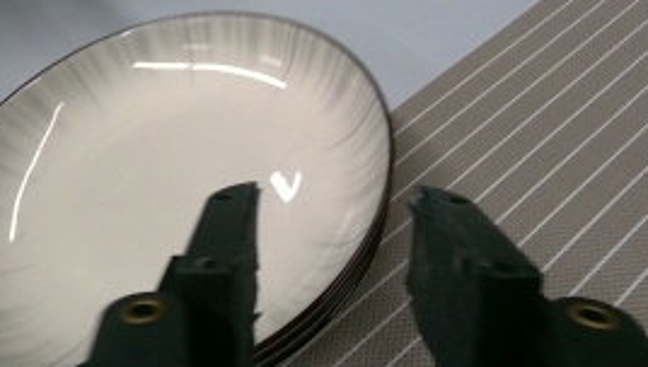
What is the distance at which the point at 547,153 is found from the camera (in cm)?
24.0

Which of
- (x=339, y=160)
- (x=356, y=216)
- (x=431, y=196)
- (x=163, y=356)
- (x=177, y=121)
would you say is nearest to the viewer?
(x=163, y=356)

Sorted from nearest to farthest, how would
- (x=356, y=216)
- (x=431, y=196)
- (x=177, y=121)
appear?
(x=431, y=196) < (x=356, y=216) < (x=177, y=121)

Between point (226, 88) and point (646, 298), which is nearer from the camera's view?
point (646, 298)

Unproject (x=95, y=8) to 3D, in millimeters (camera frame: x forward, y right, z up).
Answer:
(349, -157, 120)

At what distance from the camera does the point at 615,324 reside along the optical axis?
0.071 meters

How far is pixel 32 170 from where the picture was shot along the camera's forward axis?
0.230 meters

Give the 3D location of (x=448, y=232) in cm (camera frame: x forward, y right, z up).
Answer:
(8.9, 2.0, -0.8)

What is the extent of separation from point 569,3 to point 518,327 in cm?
27.4

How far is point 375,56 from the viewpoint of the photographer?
29.0 centimetres

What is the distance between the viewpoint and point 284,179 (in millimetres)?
223

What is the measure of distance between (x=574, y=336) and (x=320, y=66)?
181 millimetres

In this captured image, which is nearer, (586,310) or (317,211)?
(586,310)

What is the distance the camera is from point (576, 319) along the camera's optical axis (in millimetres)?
72

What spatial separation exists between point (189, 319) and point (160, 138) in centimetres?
18.9

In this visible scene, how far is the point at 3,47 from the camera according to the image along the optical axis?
0.334 m

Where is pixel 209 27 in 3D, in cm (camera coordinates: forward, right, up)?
(25.0, -5.6, 7.5)

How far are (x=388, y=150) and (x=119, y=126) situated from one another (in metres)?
0.139

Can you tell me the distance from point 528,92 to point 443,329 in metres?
0.203

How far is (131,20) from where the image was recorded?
0.336m

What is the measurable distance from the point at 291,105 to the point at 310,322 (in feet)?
0.366

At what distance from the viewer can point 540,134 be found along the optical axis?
0.813ft
